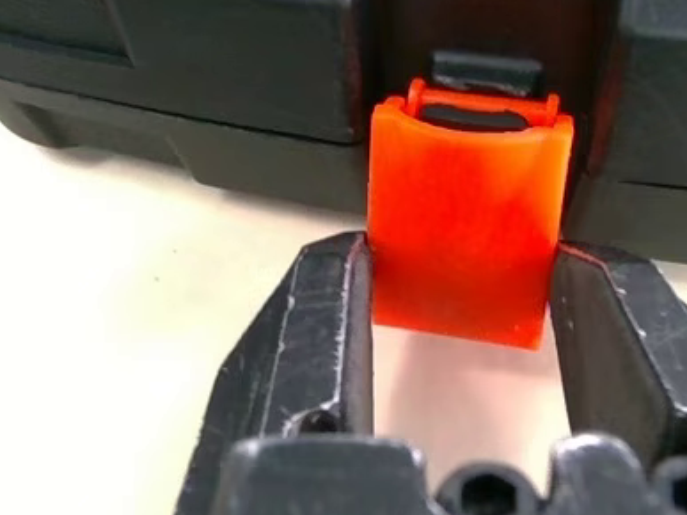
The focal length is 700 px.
Input: Say the depth of pixel (192,206). Measure in cm. No need to be exact.
Output: Its depth is about 16 centimeters.
Input: Say the depth of the orange latch located at (467,224). Measure in cm. No need to be exact.
Output: Its depth is about 10 centimeters.
Input: Say the depth of pixel (315,348). Measure in cm. No need to be exact.
Output: Its depth is about 7 centimeters.
Input: Say the depth of pixel (313,64). Measure in cm. No need to be exact.
Output: Its depth is about 11 centimeters.
